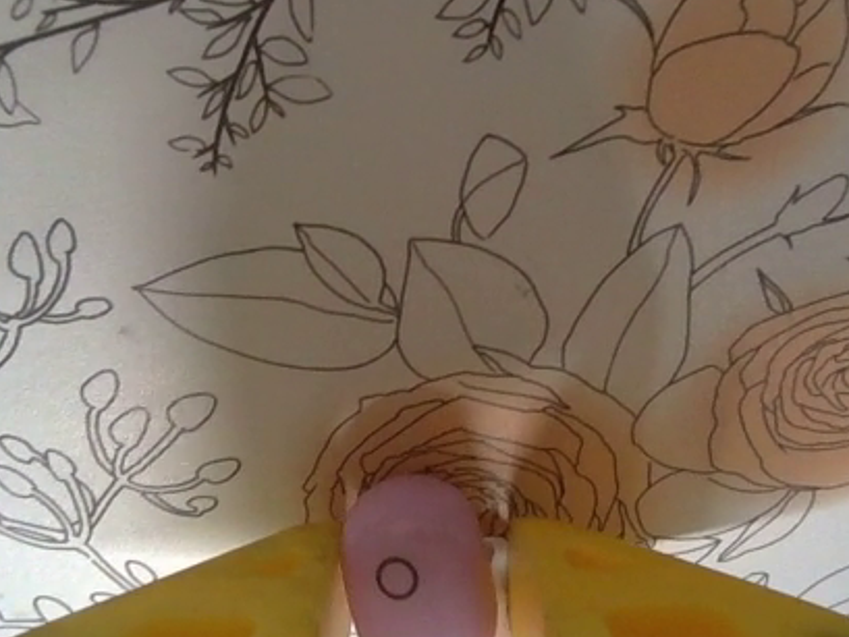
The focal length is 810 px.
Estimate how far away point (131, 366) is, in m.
0.084
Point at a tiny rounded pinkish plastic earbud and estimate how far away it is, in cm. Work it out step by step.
Pixel: (418, 579)
Opposite edges: (347, 592), (491, 574)
Size in pixels = √((491 - 347)² + (592 - 574)²) = 145 px
True size ≈ 1.6 cm
Depth = focal length · true size / size in pixels = 810 · 1.6 / 145 = 8.9 cm
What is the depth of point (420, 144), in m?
0.074
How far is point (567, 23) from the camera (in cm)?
6.9
